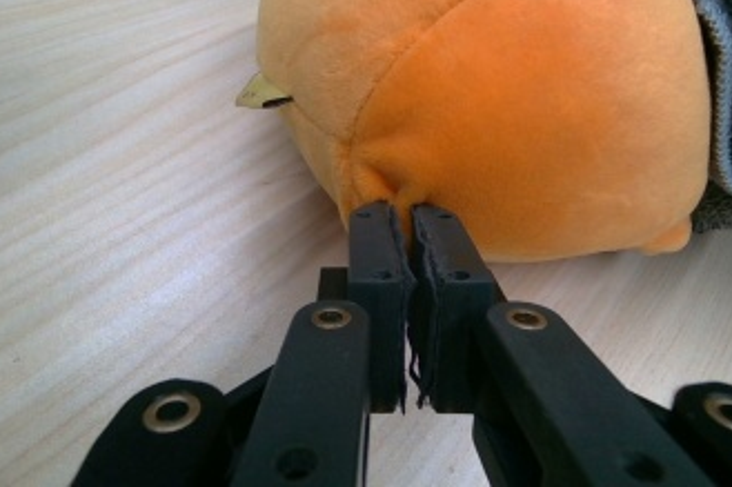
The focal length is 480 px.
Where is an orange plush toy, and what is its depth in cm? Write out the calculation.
Pixel: (488, 76)
Opposite edges: (277, 106), (708, 106)
Apparent size = 708 − 277 = 431 px
Real size ≈ 10.3 cm
Depth = focal length × real size / apparent size = 480 × 10.3 / 431 = 11.5 cm
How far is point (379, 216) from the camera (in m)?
0.097
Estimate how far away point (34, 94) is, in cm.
16.3
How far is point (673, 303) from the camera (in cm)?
16.8
